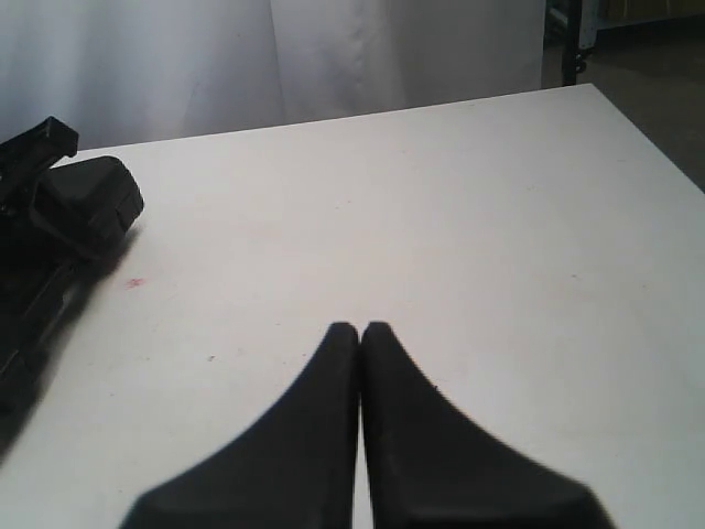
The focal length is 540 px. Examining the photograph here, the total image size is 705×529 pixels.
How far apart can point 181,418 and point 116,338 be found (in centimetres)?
10.1

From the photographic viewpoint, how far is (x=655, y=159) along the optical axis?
500 mm

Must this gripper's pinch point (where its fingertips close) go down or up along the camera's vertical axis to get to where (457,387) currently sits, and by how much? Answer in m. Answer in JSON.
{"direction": "down", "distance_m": 0.053}

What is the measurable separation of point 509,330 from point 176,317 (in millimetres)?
240

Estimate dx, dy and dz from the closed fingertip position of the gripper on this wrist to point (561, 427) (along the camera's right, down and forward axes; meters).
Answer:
(0.112, 0.066, 0.175)

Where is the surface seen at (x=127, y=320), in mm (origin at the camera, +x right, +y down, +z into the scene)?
(-170, 59, 414)

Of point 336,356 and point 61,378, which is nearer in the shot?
point 336,356

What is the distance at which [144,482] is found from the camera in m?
0.300

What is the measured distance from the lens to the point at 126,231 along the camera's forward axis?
1.545 ft

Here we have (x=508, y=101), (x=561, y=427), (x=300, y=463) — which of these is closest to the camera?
(x=300, y=463)

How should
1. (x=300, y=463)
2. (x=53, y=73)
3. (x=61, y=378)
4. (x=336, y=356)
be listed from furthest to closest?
(x=53, y=73) → (x=61, y=378) → (x=336, y=356) → (x=300, y=463)

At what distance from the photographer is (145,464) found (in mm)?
309

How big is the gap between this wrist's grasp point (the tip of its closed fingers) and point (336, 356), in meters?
0.026

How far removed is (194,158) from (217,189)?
0.092 meters

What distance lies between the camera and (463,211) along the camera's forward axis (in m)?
0.473

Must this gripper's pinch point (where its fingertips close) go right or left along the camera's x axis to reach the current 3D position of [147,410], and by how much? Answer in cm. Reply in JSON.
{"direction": "left", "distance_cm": 12.9}

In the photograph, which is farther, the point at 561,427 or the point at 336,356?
the point at 561,427

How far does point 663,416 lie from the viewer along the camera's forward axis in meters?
0.292

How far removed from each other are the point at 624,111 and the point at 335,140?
1696 millimetres

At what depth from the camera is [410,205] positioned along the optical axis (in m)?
0.492

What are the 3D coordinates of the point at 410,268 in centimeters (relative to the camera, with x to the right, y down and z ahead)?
(4.6, 2.0, 42.0)

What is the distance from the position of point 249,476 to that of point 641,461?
278 mm

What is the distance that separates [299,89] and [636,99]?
5.538 feet

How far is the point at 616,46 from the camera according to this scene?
2460 millimetres

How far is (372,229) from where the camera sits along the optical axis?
1.536 feet

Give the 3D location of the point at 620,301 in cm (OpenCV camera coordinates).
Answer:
(17.9, 3.9, 36.4)

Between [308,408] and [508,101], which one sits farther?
[508,101]
